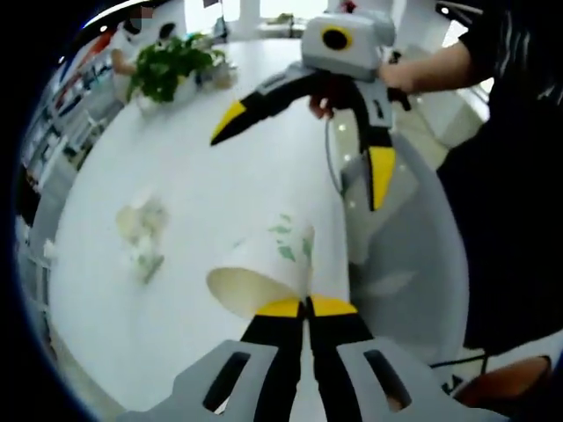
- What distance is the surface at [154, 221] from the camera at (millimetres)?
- 295 millimeters
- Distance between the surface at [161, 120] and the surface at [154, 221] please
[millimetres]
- 478 millimeters
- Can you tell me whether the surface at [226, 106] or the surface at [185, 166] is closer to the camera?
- the surface at [185, 166]
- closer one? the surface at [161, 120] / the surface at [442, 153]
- the surface at [161, 120]
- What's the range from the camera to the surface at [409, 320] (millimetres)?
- 217 millimeters
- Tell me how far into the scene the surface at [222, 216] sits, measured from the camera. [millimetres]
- 345 millimeters
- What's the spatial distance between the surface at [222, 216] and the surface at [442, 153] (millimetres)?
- 2399 millimeters
